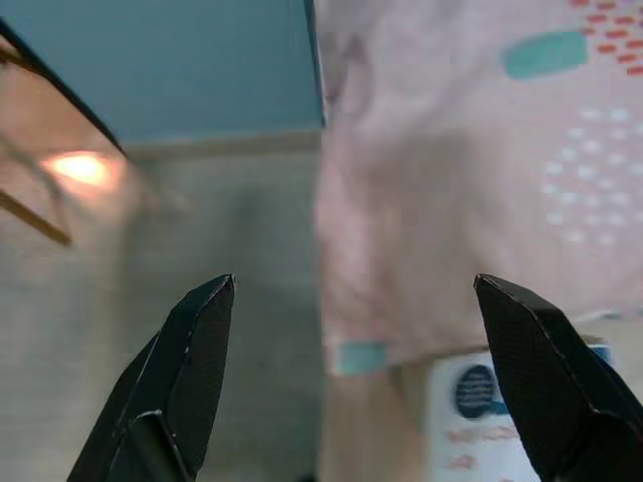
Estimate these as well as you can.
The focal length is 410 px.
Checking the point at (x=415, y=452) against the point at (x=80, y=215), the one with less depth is the point at (x=415, y=452).
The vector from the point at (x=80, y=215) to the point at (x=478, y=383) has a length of 913 mm.
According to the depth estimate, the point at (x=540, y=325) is 82 mm from the camera.
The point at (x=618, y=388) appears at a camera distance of 69 mm.
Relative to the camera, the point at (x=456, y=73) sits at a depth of 185 mm.
